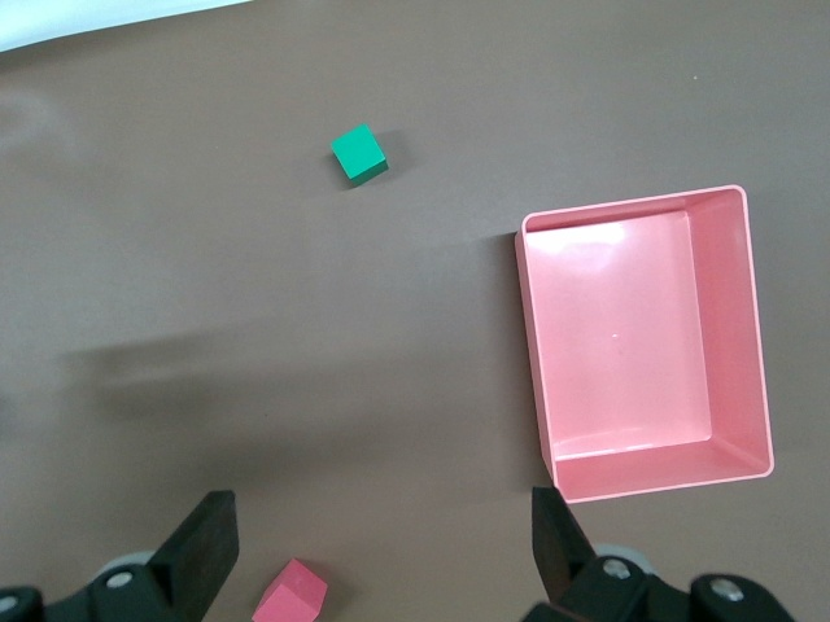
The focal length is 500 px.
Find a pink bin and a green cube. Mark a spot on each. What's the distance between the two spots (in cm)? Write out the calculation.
Pink bin: at (638, 288), depth ≈ 63.2 cm
Green cube: at (361, 158), depth ≈ 58.2 cm
Difference in the image plane ≈ 37.5 cm
Depth difference = 63.2 - 58.2 = 5.0 cm
Total distance = √(difference in the image plane² + depth difference²) = √(37.5² + 5.0²) = 37.8 cm
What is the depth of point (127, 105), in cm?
62.7
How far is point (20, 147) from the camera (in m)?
0.632
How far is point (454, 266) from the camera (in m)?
0.635
